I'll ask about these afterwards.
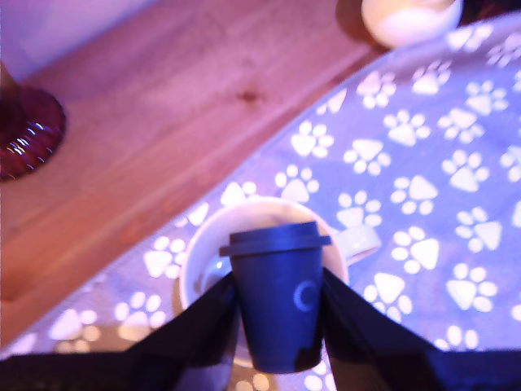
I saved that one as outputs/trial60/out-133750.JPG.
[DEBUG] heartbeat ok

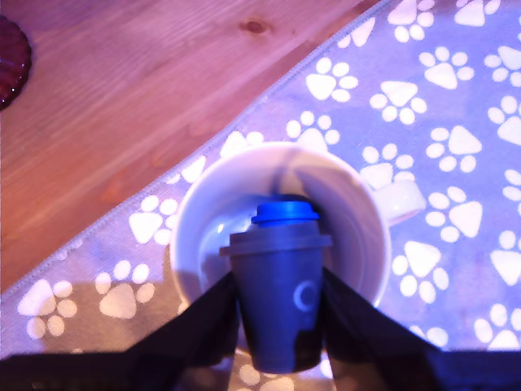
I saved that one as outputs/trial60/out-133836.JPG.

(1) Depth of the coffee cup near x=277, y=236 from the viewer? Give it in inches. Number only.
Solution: 3.9
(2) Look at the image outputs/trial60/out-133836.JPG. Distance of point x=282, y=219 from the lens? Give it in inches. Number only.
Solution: 4.6
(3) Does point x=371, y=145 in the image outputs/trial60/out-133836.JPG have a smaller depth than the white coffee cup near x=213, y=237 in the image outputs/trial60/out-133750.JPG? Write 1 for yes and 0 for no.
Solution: 0
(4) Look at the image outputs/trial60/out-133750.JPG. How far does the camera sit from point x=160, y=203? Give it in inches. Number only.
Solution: 10.1
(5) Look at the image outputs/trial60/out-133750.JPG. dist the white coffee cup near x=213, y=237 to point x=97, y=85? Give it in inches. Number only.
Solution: 7.4
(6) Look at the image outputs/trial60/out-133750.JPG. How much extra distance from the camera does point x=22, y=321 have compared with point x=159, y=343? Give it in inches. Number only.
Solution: 6.1
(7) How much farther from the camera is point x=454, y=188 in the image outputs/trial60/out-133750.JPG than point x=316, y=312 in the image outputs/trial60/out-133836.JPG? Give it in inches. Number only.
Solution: 5.5
